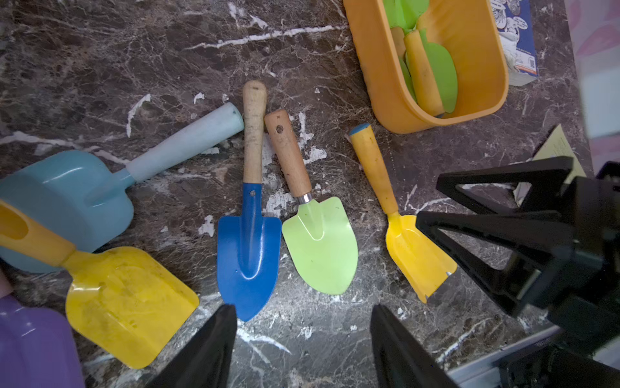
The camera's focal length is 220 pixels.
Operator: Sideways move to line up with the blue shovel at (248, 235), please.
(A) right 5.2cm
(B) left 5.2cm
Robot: B
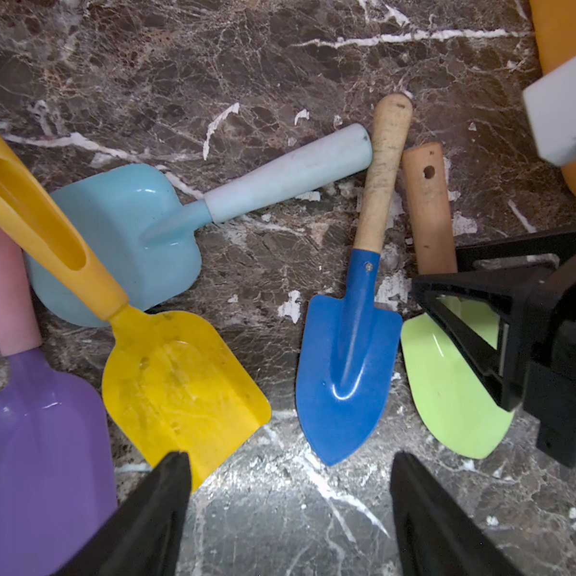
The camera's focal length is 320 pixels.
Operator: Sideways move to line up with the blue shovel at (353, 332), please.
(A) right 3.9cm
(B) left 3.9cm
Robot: A
